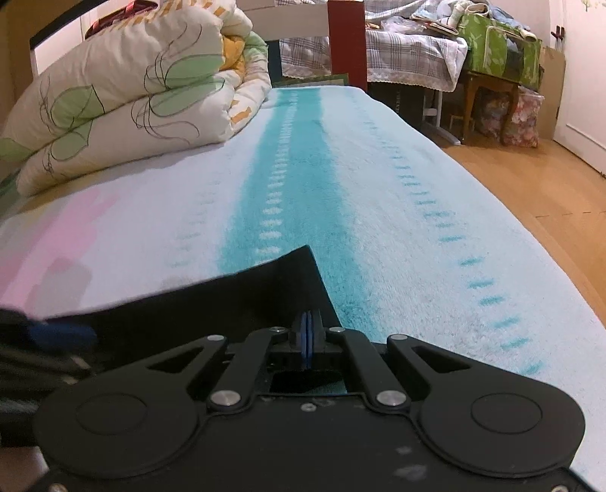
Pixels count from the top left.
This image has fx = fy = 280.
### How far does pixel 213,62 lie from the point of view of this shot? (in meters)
0.357m

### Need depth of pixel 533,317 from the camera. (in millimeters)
151mm

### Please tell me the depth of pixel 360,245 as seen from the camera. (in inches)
8.6in

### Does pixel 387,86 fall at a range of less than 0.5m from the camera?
no

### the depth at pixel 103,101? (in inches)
13.3in

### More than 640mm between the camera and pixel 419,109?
yes

